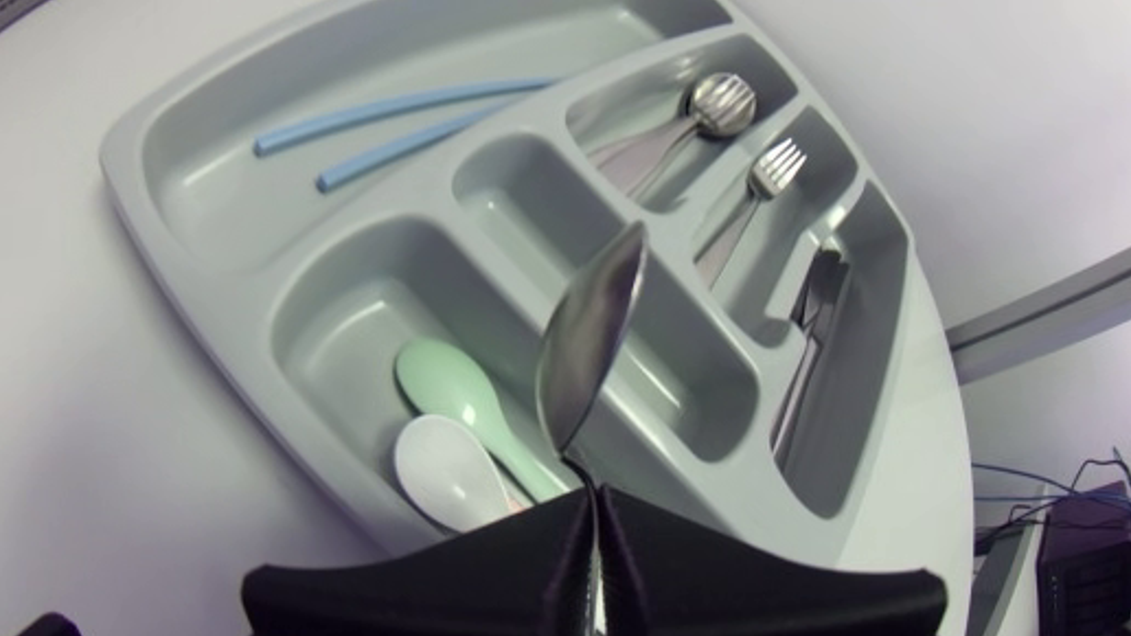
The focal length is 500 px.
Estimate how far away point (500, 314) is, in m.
0.137
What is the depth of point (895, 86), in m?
0.473
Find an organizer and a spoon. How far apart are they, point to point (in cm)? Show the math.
Organizer: at (307, 279), depth: about 11.1 cm
Spoon: at (443, 382), depth: about 14.5 cm
Gap in the image plane: about 3.9 cm
Depth gap = 14.5 - 11.1 = 3.4 cm
Straight-line distance = sqrt(gap in the image plane^2 + depth gap^2) = sqrt(3.9^2 + 3.4^2) = 5.2 cm
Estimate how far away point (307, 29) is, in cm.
11.9
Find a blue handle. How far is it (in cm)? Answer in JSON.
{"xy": [371, 110], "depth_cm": 16.3}
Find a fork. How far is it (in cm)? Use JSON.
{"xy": [777, 169], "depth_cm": 30.3}
